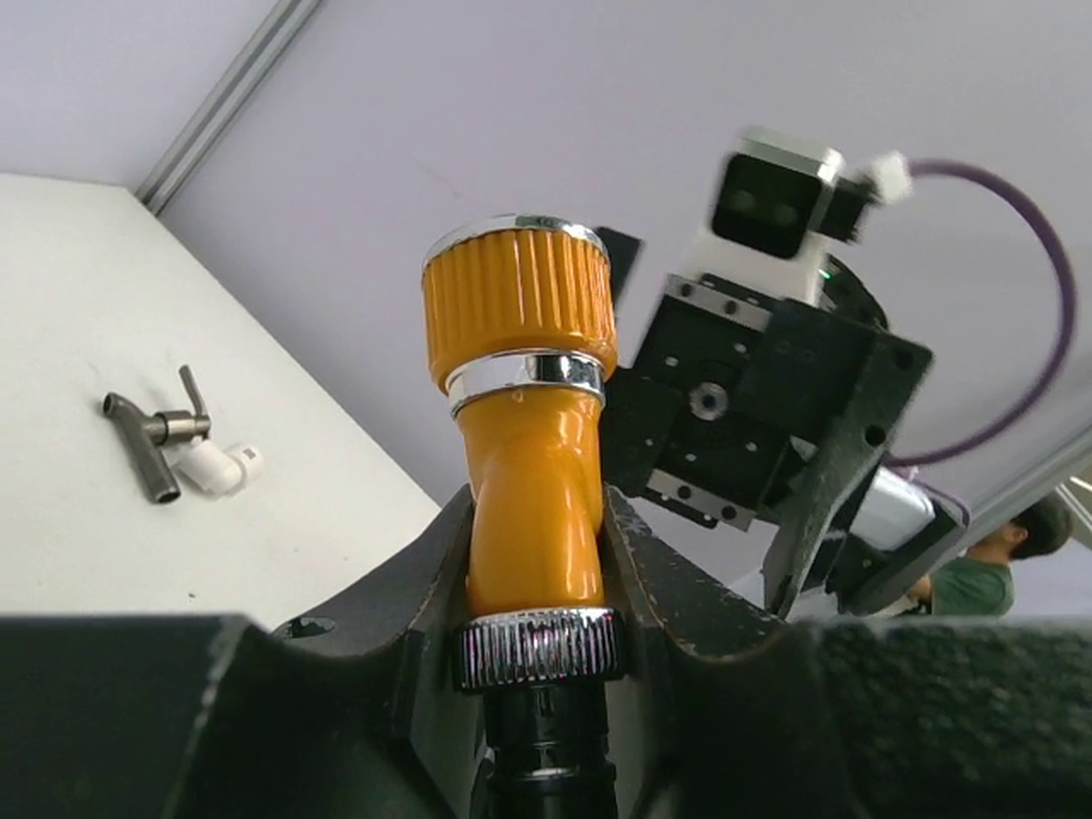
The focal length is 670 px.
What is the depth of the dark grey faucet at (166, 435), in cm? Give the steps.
Physical size: about 7.1 cm
Endpoints: (129, 452), (209, 417)
Size in pixels = sqrt((209 - 129)^2 + (452 - 417)^2) = 87 px
Distance from the camera = focal length * physical size / size in pixels = 670 * 7.1 / 87 = 54.7 cm
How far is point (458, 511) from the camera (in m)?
0.126
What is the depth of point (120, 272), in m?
0.697
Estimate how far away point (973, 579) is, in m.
1.704
